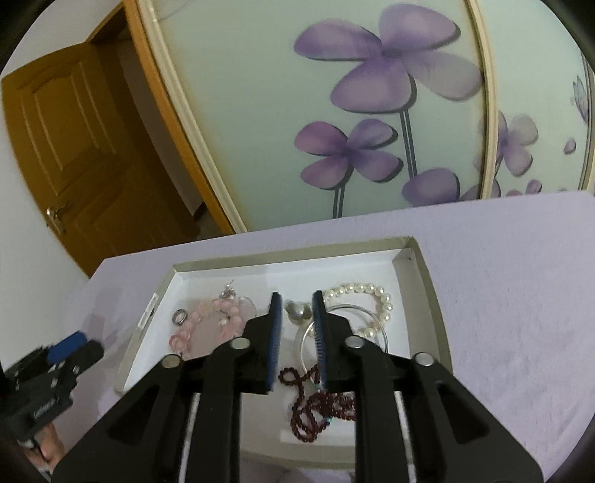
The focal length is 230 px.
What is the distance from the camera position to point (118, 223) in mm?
1125

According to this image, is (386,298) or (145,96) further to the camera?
(145,96)

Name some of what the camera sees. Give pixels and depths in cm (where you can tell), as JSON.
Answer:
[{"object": "dark red bead string", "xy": [316, 405]}, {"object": "wooden door", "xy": [74, 149]}, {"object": "silver pearl earring", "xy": [298, 310], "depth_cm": 20.2}, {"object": "shallow grey jewelry tray", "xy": [425, 276], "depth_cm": 16.8}, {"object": "thin silver bangle", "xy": [309, 334]}, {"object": "silver ring", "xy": [181, 316]}]

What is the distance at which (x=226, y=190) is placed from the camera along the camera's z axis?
2.160 ft

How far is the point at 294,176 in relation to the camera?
24.27 inches

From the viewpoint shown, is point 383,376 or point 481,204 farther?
point 481,204

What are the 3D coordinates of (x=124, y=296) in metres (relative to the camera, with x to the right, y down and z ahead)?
(-0.295, 0.095, 0.303)

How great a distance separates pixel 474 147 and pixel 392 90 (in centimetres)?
29.1

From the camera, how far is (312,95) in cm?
46.2

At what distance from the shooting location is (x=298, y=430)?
0.398ft

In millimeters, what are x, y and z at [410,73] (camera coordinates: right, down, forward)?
(266, -394, 381)

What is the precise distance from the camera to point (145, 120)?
1.369m

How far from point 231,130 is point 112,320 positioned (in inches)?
20.42

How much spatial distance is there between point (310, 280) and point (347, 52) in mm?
498

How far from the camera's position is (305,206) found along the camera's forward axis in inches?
26.82

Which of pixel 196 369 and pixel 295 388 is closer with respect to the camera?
pixel 196 369

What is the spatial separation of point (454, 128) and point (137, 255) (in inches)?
32.37

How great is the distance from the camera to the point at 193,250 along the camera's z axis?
1.120ft
